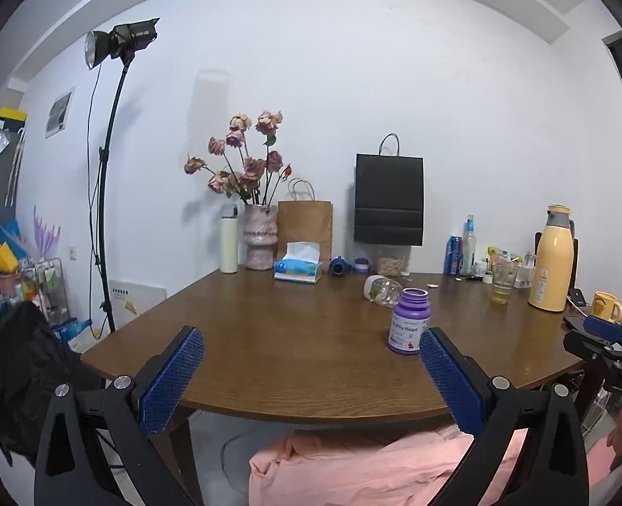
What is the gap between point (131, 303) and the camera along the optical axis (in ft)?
3.615

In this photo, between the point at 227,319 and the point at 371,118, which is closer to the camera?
the point at 227,319

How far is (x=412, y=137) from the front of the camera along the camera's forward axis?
3.100ft

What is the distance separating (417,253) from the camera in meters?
1.019

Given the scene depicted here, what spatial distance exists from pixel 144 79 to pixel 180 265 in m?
1.055

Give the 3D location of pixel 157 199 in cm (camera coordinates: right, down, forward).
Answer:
(-71.7, -25.1, 102.2)

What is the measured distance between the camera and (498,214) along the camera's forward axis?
973 mm

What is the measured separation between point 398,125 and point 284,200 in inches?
22.89

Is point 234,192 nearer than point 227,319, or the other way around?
point 227,319

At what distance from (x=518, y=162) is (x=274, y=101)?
4.040ft

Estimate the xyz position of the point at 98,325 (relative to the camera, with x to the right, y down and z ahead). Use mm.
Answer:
(-1319, 450, 1130)

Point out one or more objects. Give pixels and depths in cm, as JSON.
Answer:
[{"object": "flower vase", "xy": [261, 237], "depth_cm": 91.2}, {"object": "brown table", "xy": [296, 347], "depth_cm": 39.5}, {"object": "purple open-topped cup-like jar", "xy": [409, 320], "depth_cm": 36.3}]

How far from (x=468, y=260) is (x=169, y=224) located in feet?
4.397

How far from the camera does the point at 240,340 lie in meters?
0.403

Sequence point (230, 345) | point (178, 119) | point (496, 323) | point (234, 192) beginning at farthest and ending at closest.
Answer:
1. point (178, 119)
2. point (234, 192)
3. point (496, 323)
4. point (230, 345)

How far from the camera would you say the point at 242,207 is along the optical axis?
961 millimetres

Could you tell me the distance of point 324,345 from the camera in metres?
0.406

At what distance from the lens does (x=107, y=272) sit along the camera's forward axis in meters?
1.089
